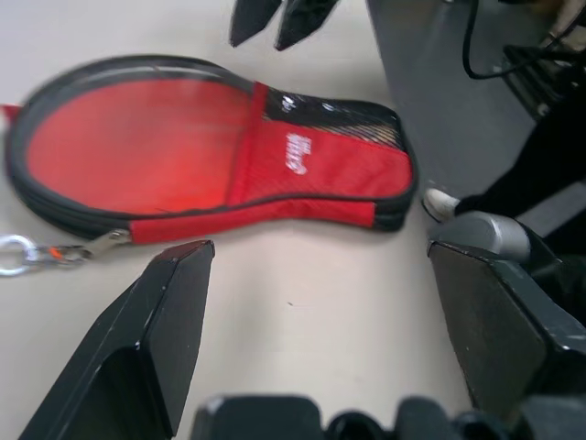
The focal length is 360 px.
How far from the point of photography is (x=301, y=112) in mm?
261

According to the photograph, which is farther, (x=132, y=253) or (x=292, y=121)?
(x=292, y=121)

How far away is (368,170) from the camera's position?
0.23 metres

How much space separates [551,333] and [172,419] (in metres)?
0.07

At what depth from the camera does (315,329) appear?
185mm

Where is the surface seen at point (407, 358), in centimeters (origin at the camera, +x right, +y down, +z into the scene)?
(5.6, 6.8, 18.1)

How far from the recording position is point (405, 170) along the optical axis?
0.777ft

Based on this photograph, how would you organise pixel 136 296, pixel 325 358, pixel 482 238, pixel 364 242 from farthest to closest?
pixel 482 238 > pixel 364 242 > pixel 325 358 > pixel 136 296

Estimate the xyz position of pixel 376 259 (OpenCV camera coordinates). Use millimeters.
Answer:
(48, 21, 215)

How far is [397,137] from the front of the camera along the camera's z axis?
0.843 ft

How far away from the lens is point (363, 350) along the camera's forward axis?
0.18m

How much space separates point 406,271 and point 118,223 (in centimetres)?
16.3

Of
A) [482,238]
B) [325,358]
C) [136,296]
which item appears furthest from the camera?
[482,238]

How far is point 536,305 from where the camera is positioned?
65 mm

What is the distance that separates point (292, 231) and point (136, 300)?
0.16 metres

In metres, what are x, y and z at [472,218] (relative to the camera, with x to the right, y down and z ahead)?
(0.220, -0.006, 0.450)

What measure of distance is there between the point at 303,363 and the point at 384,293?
6.0 cm

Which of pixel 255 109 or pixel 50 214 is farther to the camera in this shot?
pixel 255 109

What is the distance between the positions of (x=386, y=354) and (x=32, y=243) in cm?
19.7

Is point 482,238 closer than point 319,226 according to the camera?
No

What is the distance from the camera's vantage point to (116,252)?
0.639ft

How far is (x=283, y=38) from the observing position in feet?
0.67

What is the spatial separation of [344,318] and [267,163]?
104mm
